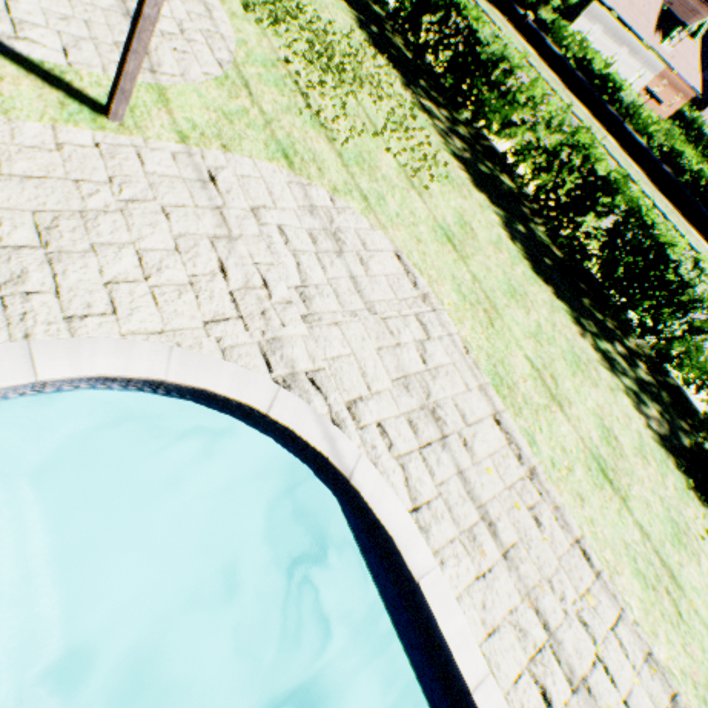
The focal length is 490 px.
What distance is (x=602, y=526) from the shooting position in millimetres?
6425

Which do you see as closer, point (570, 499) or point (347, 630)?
point (347, 630)

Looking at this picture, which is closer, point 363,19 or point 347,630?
point 347,630

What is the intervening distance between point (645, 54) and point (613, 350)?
119 ft

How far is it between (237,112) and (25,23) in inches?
99.6

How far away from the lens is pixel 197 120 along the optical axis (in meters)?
5.69

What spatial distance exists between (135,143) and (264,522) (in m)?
4.32

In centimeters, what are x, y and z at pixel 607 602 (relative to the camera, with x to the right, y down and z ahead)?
(264, 258, 572)

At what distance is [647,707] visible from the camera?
17.3 feet

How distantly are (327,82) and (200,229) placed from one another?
5.34 meters

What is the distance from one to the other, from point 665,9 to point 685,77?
9116mm

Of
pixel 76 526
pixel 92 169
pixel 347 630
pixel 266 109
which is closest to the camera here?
pixel 92 169

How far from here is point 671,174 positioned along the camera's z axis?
2272cm

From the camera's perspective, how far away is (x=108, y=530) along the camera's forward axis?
5.75m

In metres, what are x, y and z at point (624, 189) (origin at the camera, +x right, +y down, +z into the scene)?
(5.12, -3.18, 9.56)

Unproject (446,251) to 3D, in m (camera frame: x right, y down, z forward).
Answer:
(1.43, -1.66, 7.77)

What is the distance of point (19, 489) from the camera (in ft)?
17.1

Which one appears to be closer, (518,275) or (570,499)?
(570,499)

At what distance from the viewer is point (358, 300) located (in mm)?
5791

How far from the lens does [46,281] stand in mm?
3578

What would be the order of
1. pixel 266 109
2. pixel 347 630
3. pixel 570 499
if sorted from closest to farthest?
pixel 347 630, pixel 570 499, pixel 266 109

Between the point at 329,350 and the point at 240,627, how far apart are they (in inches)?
146

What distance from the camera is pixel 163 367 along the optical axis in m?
3.80
